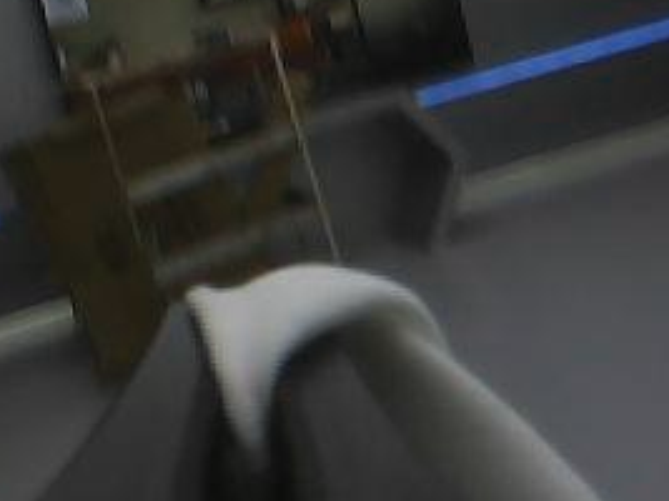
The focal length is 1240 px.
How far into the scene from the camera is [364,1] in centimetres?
601.3

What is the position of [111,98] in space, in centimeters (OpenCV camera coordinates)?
(-84.1, -56.6, 461.3)

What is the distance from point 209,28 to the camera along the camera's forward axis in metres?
5.820

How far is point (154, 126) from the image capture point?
464.9 cm

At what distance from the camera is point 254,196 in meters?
4.925

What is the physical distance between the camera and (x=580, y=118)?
6.283 metres

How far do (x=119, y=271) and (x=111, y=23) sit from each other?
1.537 m

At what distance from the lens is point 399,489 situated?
0.086 metres

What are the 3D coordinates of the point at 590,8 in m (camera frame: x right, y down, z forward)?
(1.295, -1.225, 6.289)

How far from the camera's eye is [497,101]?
6179 millimetres

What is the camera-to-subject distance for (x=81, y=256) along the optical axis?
4.685m

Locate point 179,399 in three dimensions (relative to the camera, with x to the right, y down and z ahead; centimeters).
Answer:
(-1.2, 1.1, 9.6)

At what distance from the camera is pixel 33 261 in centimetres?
560.0
